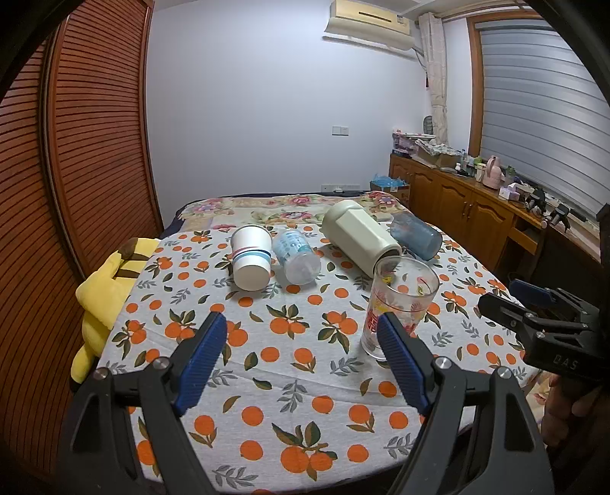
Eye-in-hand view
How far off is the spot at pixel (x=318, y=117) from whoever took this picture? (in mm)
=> Around 1941 millimetres.
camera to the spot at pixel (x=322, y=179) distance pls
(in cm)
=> Around 228.9 centimetres.
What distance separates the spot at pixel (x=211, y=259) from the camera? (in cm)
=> Around 40.0 centimetres.
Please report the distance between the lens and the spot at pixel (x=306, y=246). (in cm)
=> Around 34.5 centimetres.
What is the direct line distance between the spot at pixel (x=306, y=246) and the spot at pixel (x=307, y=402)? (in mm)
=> Around 217 millimetres.
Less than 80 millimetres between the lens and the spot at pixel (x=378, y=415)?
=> Nope.
